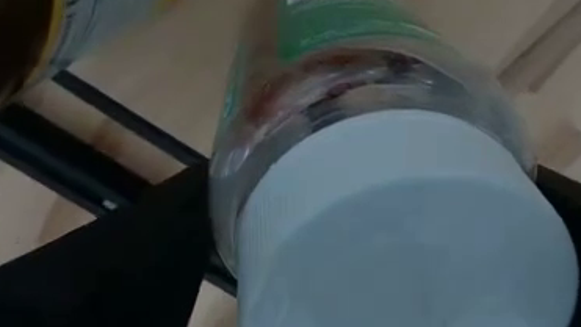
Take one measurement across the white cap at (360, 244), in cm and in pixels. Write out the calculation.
True span ~ 5.0 cm
Edges: (238, 244), (570, 244)
Span in pixels = 570 - 238 = 332 px
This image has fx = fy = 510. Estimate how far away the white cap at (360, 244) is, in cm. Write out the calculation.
Distance from the camera = focal length * true span / span in pixels = 510 * 5.0 / 332 = 7.7 cm
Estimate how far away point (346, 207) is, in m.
0.07
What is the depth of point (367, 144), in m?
0.07
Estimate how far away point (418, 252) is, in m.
0.07
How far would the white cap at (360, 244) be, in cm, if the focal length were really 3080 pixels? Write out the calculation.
Distance from the camera = focal length * true span / span in pixels = 3080 * 5.0 / 332 = 46.4 cm
